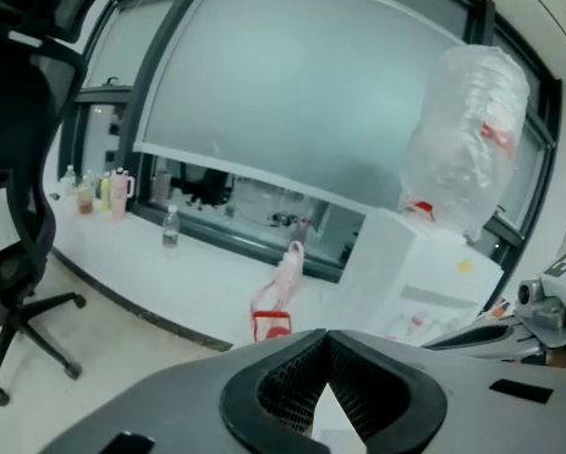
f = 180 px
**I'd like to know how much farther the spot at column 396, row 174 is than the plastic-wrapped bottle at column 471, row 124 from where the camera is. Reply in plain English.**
The spot at column 396, row 174 is farther by 56.8 cm.

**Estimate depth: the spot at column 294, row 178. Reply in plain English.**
The depth is 87.7 cm.

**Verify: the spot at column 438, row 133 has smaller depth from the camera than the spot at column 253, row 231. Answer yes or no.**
yes

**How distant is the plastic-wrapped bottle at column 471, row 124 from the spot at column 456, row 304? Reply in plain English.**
About 37.2 cm, straight-line.

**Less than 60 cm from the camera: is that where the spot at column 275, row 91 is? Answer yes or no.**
no

